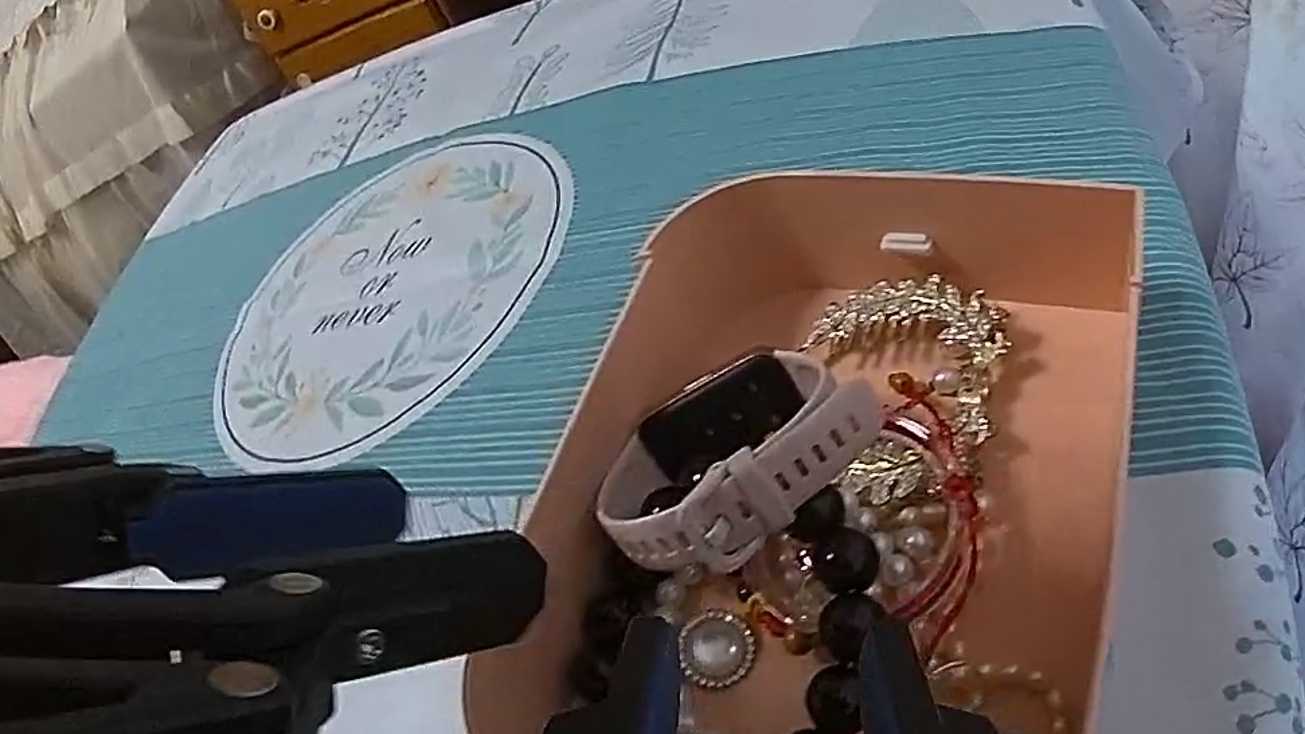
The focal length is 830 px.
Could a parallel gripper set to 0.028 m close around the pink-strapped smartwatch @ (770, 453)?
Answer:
No
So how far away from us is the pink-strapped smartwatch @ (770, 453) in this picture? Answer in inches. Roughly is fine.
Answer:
7 in
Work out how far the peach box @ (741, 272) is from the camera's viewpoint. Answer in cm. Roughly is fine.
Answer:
25 cm
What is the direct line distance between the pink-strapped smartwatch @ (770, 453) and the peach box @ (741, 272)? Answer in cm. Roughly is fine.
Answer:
9 cm
